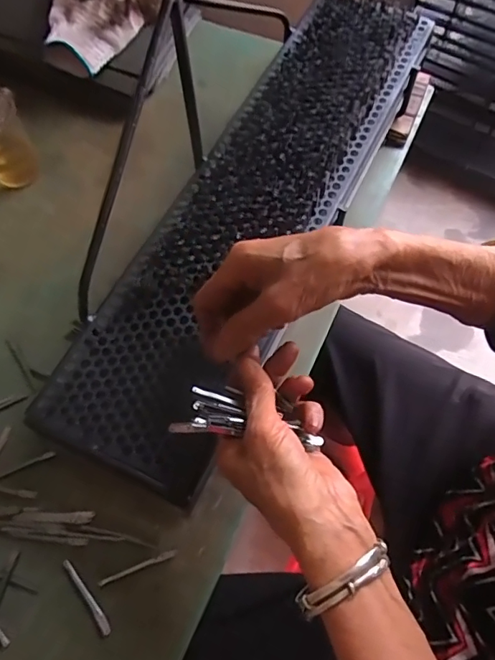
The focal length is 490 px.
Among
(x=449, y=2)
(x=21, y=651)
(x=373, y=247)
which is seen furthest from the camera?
(x=449, y=2)

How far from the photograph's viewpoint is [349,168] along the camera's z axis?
0.497 meters

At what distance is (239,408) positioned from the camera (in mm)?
341

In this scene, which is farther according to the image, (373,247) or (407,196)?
(407,196)

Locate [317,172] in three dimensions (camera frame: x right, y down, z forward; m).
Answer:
(0.066, -0.148, 0.476)

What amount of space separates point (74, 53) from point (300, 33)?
0.866ft

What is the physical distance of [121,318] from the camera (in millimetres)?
428

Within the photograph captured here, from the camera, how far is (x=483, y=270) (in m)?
0.342

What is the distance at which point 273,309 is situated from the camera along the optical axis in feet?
1.057

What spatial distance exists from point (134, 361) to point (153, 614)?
20.3cm

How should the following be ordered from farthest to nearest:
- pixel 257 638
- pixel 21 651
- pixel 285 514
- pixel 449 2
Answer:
pixel 449 2 > pixel 257 638 > pixel 21 651 > pixel 285 514

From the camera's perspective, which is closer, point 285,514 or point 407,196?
point 285,514

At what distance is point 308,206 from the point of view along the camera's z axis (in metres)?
0.469

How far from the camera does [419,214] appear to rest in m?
1.331

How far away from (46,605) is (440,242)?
40.5 cm

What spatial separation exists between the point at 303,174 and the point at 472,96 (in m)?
1.250

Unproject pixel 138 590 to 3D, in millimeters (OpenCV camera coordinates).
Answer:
(-88, 211, 387)

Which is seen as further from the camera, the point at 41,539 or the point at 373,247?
the point at 41,539

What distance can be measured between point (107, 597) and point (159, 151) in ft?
1.578

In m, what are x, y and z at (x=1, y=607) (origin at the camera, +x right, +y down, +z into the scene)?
(-0.196, 0.222, 0.382)

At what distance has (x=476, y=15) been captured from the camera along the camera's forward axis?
1.287m

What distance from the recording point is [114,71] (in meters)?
0.631

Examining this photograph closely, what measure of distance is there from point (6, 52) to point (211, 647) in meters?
0.730
